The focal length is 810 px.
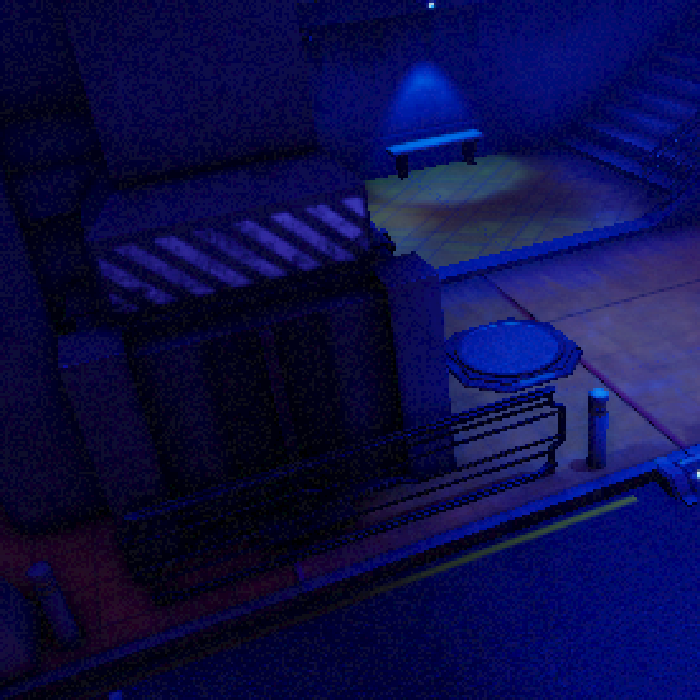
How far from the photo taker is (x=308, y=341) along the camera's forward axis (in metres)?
8.89

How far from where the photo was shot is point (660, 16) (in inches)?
820

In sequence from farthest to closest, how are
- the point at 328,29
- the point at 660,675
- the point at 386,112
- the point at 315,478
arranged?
1. the point at 386,112
2. the point at 328,29
3. the point at 315,478
4. the point at 660,675

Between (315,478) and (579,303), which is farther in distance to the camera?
(579,303)

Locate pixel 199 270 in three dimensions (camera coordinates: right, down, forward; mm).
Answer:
(-1546, -843, 8795)

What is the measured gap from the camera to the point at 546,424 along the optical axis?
10730mm

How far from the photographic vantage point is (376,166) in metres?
20.4

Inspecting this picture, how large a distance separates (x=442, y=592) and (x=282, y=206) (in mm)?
4483

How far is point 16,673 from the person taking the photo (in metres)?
8.38

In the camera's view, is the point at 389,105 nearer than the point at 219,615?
No

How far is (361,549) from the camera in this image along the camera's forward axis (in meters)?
9.21

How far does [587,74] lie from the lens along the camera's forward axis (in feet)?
68.8

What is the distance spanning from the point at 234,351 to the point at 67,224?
2.98 m

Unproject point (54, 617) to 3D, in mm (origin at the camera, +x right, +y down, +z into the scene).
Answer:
(-2866, 2644, 8335)

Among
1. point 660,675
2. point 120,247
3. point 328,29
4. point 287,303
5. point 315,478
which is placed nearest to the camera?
point 660,675

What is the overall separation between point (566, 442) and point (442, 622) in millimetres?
3171

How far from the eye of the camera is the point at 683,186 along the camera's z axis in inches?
625

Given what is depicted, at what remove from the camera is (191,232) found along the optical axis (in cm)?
859

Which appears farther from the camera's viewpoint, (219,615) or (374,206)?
(374,206)

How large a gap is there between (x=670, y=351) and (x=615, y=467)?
3021mm

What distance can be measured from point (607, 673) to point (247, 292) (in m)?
5.37

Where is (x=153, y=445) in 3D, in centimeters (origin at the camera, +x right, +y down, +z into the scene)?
(-203, 101, 882)

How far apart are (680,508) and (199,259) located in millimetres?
6185
